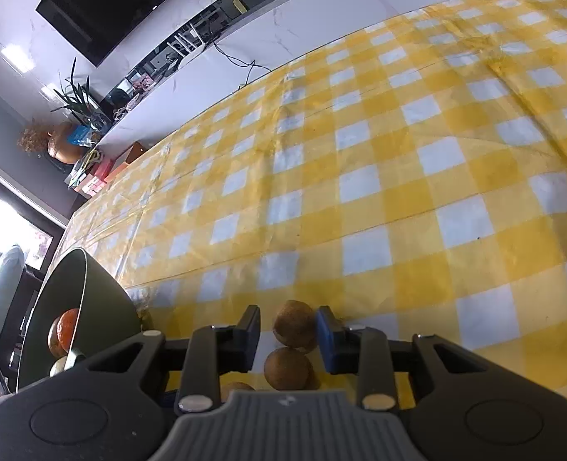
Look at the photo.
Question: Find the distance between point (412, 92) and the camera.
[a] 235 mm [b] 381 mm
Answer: [a] 235 mm

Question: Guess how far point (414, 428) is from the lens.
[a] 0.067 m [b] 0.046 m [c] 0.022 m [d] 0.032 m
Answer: [b] 0.046 m

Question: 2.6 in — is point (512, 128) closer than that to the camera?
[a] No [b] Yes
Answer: [a] No

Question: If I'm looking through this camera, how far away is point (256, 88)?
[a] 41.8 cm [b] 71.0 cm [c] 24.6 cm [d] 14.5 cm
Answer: [a] 41.8 cm

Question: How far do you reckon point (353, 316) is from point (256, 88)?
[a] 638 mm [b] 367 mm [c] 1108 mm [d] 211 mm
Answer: [b] 367 mm

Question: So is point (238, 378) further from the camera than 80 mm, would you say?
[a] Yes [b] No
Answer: [a] Yes

